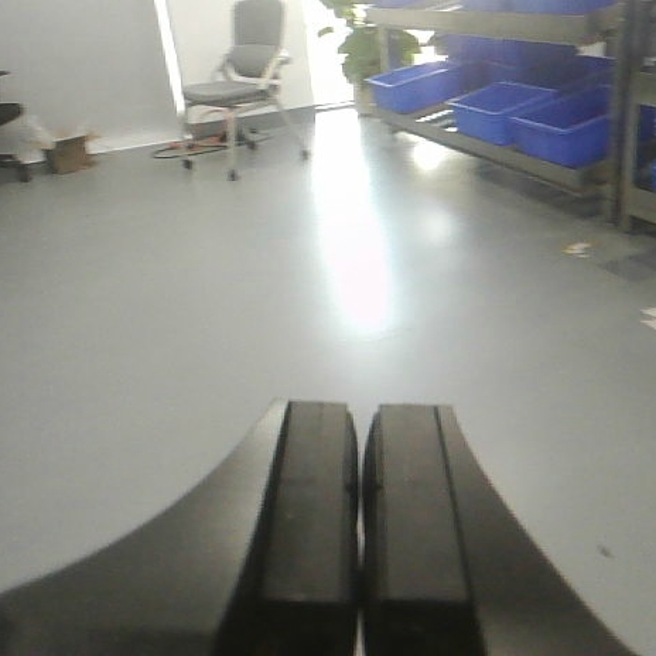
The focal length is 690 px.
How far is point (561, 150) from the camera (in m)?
2.656
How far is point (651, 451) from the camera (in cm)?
151.0
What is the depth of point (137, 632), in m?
0.062
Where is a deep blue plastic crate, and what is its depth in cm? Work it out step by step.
Pixel: (485, 112)
Endpoints: (460, 131), (554, 92)
Apparent size = √((554 − 460)² + (131 − 92)²) = 102 px
Real size ≈ 43.6 cm
Distance from the camera = focal length × real size ÷ apparent size = 690 × 43.6 ÷ 102 = 294.9 cm
